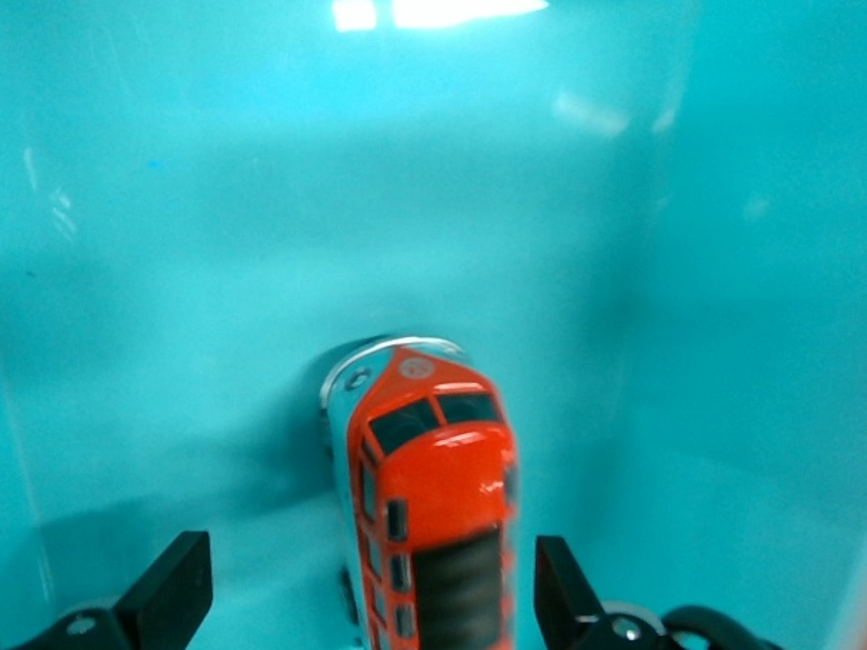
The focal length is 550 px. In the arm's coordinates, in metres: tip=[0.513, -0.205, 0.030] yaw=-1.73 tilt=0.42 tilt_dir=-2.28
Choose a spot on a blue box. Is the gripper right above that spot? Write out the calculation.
Blue box: pixel (167, 285)
Where the gripper would land: (377, 546)
Offset right in the picture ≈ -0.047 m
Offset up in the picture ≈ 0.079 m
Picture right, in the arm's axes = (cos(yaw), sin(yaw)) = (cos(-1.73), sin(-1.73)) = (-0.159, -0.987)
Picture up, in the arm's axes = (-sin(yaw), cos(yaw)) = (0.987, -0.159)
Move = offset right × picture right + offset up × picture up = -0.047 × (-0.159, -0.987) + 0.079 × (0.987, -0.159) = (0.085, 0.034) m
Target = tip + move = (0.513, -0.205) + (0.085, 0.034) = (0.598, -0.171) m
Distance to move = √(0.085² + 0.034²) = 0.092 m
Lined up (within 0.02 m)? 0.092 ≥ 0.02, so no
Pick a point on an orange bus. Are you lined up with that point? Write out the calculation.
Orange bus: pixel (430, 530)
Where the gripper would land: (377, 546)
Offset right in the picture ≈ 0.007 m
Offset up in the picture ≈ 0.022 m
Picture right, in the arm's axes = (cos(yaw), sin(yaw)) = (cos(-1.73), sin(-1.73)) = (-0.159, -0.987)
Picture up, in the arm's axes = (-sin(yaw), cos(yaw)) = (0.987, -0.159)
Move = offset right × picture right + offset up × picture up = 0.007 × (-0.159, -0.987) + 0.022 × (0.987, -0.159) = (0.021, -0.010) m
Target = tip + move = (0.513, -0.205) + (0.021, -0.010) = (0.534, -0.215) m
Distance to move = √(0.021² + (-0.010)²) = 0.023 m
Lined up (within 0.02 m)? 0.023 ≥ 0.02, so no
